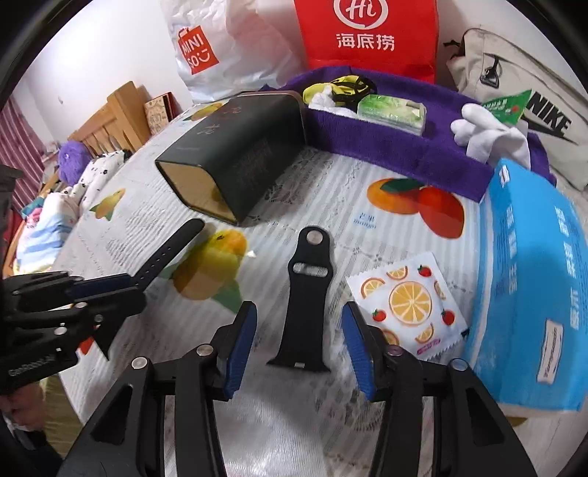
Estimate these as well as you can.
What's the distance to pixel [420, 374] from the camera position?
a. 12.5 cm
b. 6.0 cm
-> b
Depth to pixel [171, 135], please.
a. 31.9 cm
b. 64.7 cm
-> a
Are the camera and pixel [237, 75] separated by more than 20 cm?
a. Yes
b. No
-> a
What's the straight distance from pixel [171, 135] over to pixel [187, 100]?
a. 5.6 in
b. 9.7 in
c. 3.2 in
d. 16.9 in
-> d
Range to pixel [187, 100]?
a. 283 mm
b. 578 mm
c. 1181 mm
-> b
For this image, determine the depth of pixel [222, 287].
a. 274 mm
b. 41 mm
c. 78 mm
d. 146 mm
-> d
